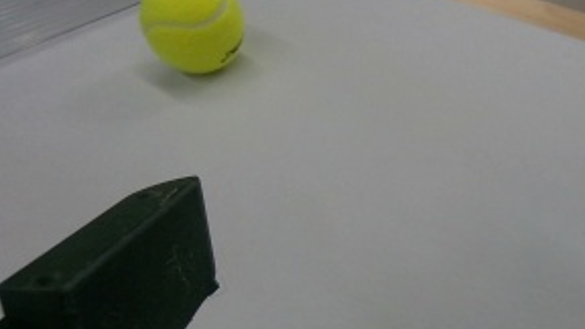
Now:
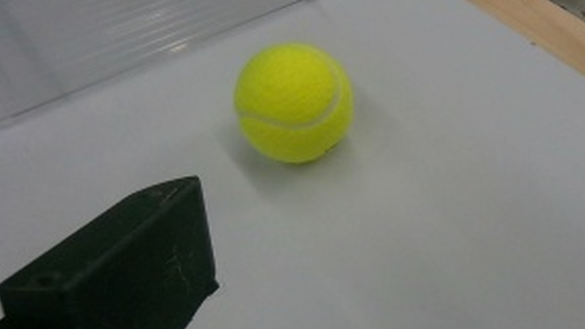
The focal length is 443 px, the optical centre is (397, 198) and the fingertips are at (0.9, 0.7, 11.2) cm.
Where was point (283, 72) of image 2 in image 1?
out of view
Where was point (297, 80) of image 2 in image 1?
out of view
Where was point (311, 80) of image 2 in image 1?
out of view
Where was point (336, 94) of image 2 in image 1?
[224, 0]
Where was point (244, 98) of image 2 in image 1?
[147, 11]
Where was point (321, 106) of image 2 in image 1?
[212, 7]
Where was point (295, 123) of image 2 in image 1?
[192, 22]
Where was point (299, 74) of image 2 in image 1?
out of view
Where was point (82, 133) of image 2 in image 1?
[8, 86]
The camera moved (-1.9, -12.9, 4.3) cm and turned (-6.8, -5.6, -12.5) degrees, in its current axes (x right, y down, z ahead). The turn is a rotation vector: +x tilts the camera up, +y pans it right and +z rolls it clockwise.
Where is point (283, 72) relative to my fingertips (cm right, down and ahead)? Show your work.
In image 1: out of view, so can't triangulate
Depth: about 22.8 cm
Right of the camera = (x - centre x) * depth / focal length = (283 - 397) * 22.8 / 443 = -5.9 cm
Down from the camera = (y - centre y) * depth / focal length = (72 - 198) * 22.8 / 443 = -6.5 cm
Offset = (right, down, depth) - fingertips = (-5.9, -6.5, 22.8) - (0.9, 0.7, 11.2) = (-6.8, -7.2, 11.6) cm
If I closed now, would that point be between the fingertips? no
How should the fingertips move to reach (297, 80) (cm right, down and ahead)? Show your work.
In image 1: out of view, so can't triangulate
Depth: about 22.7 cm
Right of the camera = (x - centre x) * depth / focal length = (297 - 397) * 22.7 / 443 = -5.1 cm
Down from the camera = (y - centre y) * depth / focal length = (80 - 198) * 22.7 / 443 = -6.0 cm
Offset = (right, down, depth) - fingertips = (-5.1, -6.0, 22.7) - (0.9, 0.7, 11.2) = (-6.0, -6.7, 11.5) cm
If I closed now, would that point be between the fingertips? no
